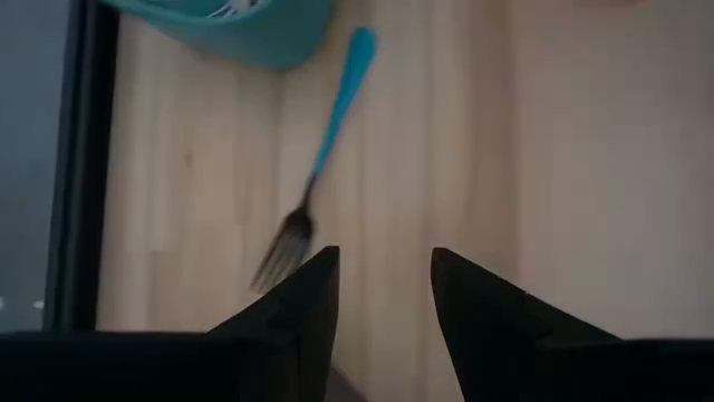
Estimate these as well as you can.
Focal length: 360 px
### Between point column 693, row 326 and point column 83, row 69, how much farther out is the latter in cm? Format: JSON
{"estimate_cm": 6.5}

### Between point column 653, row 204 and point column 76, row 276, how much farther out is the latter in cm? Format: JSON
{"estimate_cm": 4.6}

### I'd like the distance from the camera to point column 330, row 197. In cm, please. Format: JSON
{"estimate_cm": 21.9}

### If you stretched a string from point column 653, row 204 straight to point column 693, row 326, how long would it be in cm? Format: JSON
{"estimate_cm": 6.3}

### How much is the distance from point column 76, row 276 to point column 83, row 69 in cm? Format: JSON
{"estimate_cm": 13.9}

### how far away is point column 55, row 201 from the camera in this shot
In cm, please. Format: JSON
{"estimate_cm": 23.4}

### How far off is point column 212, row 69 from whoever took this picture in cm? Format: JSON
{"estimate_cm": 24.1}

